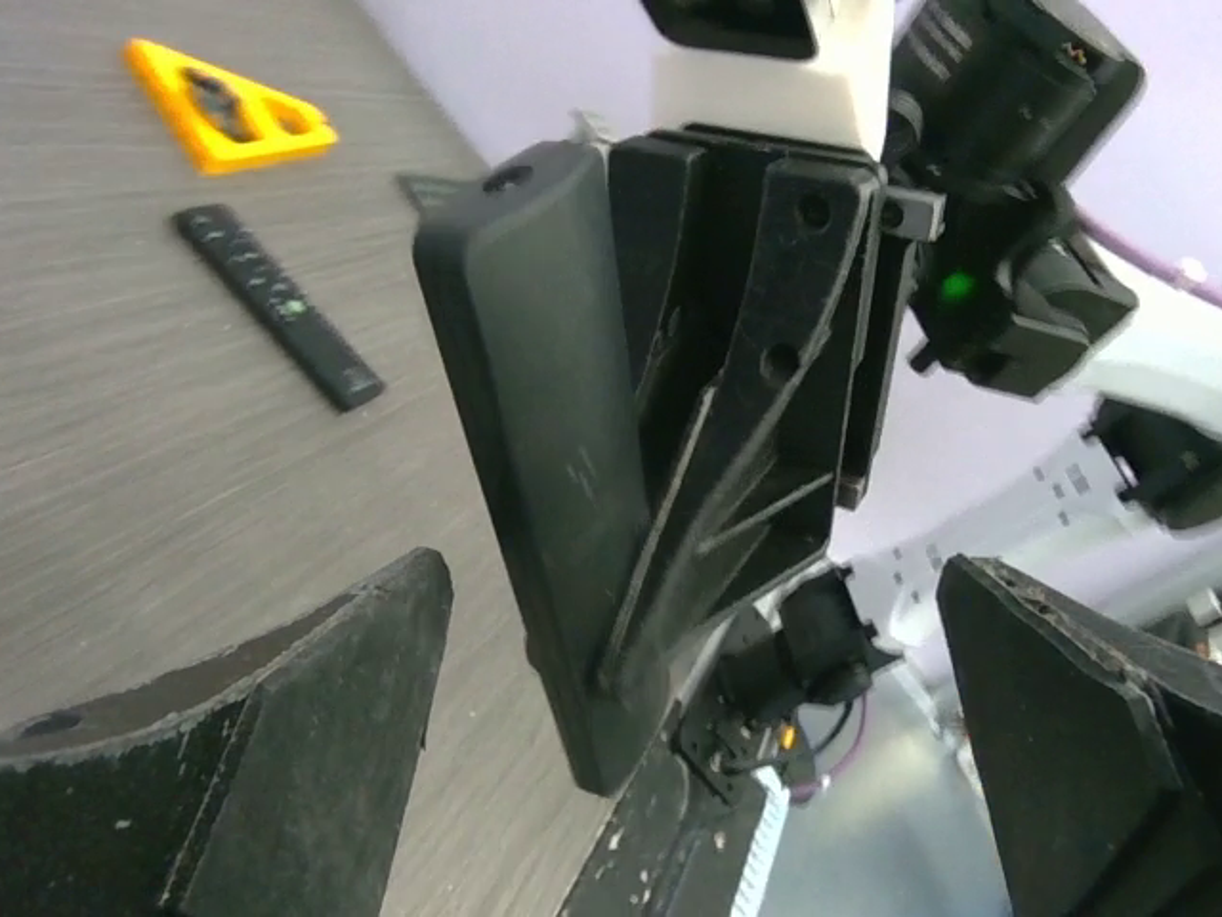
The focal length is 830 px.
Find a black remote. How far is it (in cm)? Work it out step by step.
Pixel: (212, 230)
Edge pixels: (193, 208), (366, 402)
Apparent span = √((366 - 193)² + (402 - 208)²) = 260 px
Real span ≈ 15.2 cm
Distance = focal length × real span / apparent span = 830 × 15.2 / 260 = 48.5 cm
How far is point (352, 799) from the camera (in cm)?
10.4
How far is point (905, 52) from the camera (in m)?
0.238
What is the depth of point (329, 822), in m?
0.097
